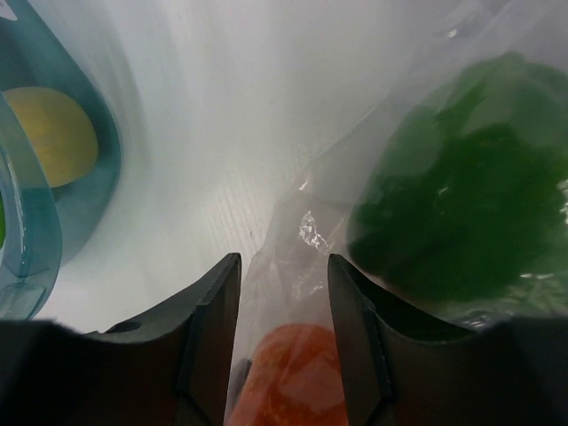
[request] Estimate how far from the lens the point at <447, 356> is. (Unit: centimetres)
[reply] About 4.5 centimetres
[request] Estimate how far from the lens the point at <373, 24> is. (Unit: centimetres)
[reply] About 14.6 centimetres
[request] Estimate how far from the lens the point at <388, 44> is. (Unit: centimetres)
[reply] About 14.6 centimetres
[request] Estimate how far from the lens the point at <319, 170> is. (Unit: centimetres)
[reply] About 17.7 centimetres
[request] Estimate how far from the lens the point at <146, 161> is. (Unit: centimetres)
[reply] About 22.6 centimetres
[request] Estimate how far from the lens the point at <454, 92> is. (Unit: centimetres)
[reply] About 14.2 centimetres
